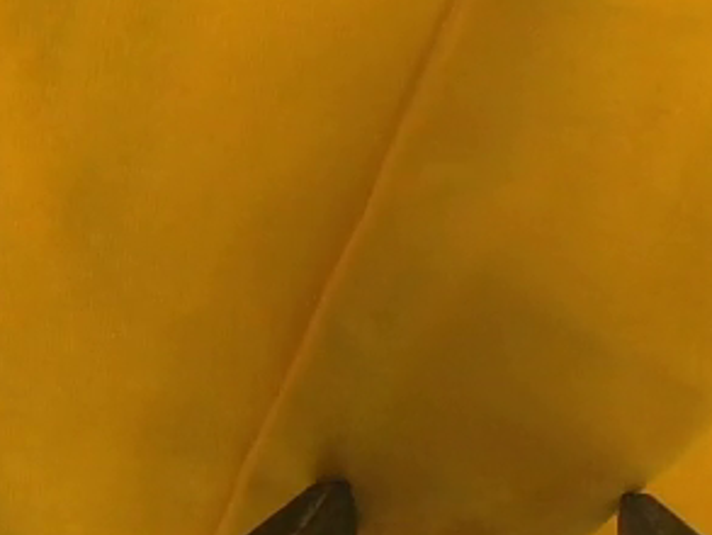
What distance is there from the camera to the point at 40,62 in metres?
0.12

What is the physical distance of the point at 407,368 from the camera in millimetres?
143

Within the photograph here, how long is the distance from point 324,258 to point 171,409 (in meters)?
0.04

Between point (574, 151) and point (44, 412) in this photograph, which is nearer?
point (574, 151)

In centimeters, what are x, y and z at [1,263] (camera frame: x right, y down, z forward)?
(-4.5, 0.0, 13.1)

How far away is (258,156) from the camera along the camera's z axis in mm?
126

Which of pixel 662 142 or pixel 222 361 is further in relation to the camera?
pixel 222 361

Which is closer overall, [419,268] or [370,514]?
[419,268]

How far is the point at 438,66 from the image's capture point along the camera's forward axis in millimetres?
119

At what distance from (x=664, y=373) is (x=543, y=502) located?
31 millimetres

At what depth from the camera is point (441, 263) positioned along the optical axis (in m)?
0.13

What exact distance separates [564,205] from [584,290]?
0.55 inches

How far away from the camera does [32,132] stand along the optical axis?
0.400 feet

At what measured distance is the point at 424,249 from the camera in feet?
0.43

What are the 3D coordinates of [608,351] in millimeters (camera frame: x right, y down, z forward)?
(38, 12, 139)

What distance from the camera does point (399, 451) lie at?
151 mm

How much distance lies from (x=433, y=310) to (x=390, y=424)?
22mm

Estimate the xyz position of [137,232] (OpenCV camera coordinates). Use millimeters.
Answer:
(-28, -4, 131)

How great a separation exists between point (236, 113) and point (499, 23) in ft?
0.11

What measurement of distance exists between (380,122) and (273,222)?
0.065 feet

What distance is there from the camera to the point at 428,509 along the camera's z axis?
15.6 centimetres
